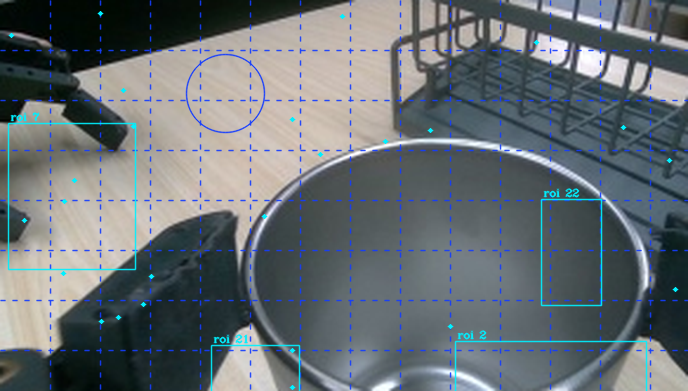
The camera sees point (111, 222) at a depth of 30 cm.
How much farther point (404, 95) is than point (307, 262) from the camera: 27 cm.
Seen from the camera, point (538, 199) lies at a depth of 13 cm.
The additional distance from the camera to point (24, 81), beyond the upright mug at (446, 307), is 17 cm.
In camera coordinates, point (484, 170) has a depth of 14 cm.
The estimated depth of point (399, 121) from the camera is 35 cm.
